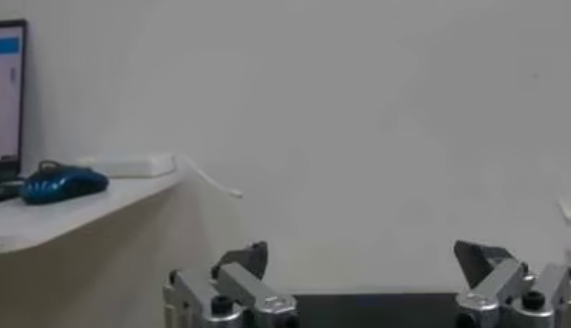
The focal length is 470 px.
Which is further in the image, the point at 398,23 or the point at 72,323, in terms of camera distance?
the point at 72,323

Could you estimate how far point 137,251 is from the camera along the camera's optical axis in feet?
2.525

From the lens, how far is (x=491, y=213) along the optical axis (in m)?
0.666

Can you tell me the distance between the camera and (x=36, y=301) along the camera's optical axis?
812 mm

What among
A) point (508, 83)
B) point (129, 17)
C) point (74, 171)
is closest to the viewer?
point (74, 171)

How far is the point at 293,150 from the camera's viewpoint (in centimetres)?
70.4

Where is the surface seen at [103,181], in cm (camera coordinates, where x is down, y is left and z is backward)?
(2.0, 21.2, -58.0)

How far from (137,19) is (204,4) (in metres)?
0.105

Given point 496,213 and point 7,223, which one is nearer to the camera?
point 7,223

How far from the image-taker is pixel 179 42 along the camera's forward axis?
0.711 meters

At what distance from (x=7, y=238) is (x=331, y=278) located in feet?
1.462

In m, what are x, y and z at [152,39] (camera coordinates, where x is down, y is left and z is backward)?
(-0.187, 0.197, -0.718)

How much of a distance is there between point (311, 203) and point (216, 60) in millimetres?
255

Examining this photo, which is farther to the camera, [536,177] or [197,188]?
[197,188]

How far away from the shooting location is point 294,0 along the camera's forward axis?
671mm

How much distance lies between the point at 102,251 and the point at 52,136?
19.6 centimetres

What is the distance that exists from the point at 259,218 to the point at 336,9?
331 mm

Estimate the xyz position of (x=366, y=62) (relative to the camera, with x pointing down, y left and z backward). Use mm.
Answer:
(-147, -117, -665)

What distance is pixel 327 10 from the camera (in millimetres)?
665

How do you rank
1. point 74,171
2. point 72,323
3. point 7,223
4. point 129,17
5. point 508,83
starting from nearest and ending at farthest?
1. point 7,223
2. point 74,171
3. point 508,83
4. point 129,17
5. point 72,323

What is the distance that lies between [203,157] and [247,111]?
0.098 meters

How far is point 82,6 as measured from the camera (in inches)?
28.79

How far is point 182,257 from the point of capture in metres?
0.760
